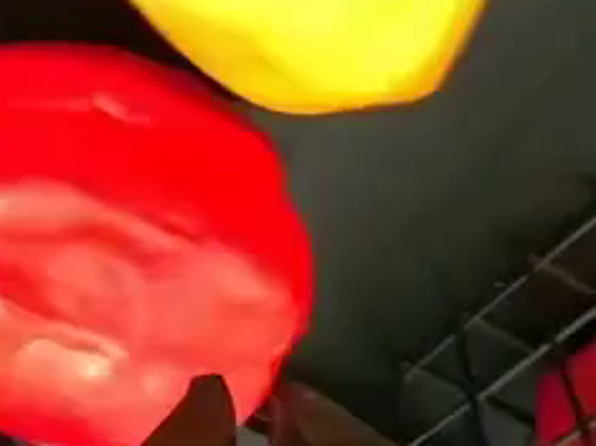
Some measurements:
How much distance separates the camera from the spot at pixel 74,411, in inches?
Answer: 6.0 inches from the camera.
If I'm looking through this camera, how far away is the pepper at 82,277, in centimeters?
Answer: Depth: 14.5 centimeters.
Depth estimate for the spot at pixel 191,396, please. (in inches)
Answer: That's 3.8 inches.
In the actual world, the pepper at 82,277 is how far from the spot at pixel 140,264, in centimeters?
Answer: I'd say 1.1 centimeters.
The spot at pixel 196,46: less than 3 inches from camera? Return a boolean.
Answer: false
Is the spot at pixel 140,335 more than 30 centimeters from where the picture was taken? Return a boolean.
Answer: false
